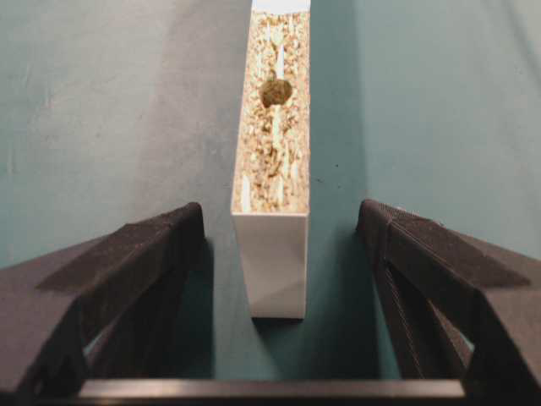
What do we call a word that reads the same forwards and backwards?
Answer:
A palindrome
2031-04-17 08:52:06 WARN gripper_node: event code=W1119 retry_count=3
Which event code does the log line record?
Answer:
W1119
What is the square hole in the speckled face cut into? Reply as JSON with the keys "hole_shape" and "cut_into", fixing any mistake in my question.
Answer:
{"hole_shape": "round, not square", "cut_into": "a narrow piece that looks like particleboard"}
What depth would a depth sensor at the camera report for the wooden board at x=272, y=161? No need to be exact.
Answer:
11 centimetres
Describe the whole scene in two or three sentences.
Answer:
A narrow piece of what looks like particleboard, with a speckled tan face and a white end, sits on a dull grey-green surface. Dark gripper fingers reach in from the left and right, one on either side of it. A dark bar runs along the bottom edge of the view.
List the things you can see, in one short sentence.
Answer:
A speckled tan and white board, two dark gripper fingers, a dark bar and a grey-green surface.
